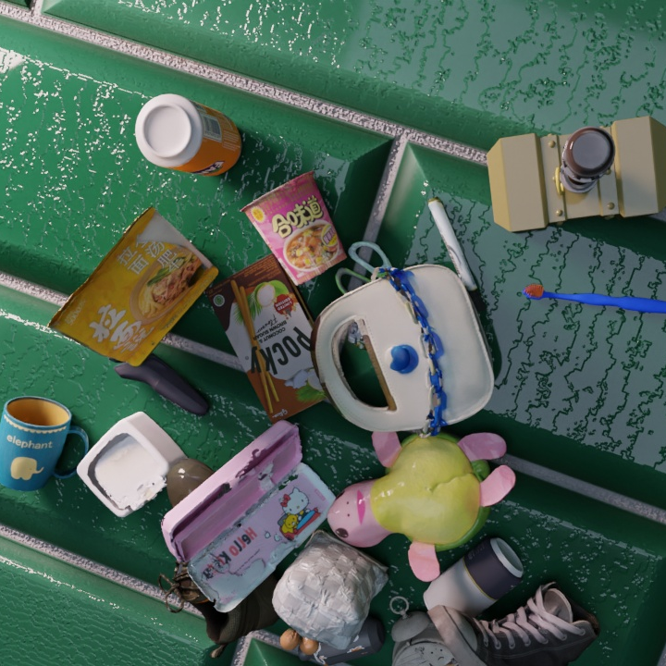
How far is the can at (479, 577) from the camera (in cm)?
102.0
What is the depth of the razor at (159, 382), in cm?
107.7
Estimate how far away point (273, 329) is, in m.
1.031
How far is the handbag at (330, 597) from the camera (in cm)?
99.8
